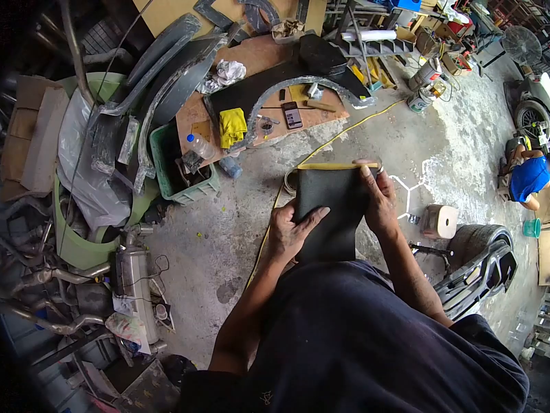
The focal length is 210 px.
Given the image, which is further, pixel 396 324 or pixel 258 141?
pixel 258 141

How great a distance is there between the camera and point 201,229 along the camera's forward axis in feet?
4.839

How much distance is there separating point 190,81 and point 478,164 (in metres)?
2.661

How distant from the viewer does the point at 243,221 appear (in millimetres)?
1470

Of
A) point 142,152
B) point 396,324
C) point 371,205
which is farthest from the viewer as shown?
point 142,152

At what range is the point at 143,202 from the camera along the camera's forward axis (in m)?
1.366

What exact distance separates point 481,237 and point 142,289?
8.547ft

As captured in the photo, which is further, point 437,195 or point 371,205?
point 437,195

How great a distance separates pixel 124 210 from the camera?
3.875 feet

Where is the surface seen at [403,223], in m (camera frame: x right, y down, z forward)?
(0.994, 0.139, 1.424)

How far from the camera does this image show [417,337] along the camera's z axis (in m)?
0.173

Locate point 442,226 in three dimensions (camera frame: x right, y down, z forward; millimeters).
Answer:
(1243, 155, 1216)

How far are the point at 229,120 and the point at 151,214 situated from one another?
1.002 metres

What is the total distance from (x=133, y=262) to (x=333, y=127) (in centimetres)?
178.5

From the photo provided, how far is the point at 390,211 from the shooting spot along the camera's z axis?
1.035ft

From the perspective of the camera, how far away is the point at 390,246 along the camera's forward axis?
33.7cm

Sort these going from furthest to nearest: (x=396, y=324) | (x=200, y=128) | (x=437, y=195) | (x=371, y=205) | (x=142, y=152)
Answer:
(x=437, y=195) → (x=200, y=128) → (x=142, y=152) → (x=371, y=205) → (x=396, y=324)

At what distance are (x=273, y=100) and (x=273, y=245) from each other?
0.948 metres

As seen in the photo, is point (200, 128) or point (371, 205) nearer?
point (371, 205)

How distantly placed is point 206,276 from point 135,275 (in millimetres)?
560

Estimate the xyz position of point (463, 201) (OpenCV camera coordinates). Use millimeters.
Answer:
(1713, -42, 1363)

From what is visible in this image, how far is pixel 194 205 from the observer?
1489 millimetres

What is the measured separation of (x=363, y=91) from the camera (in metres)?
1.000
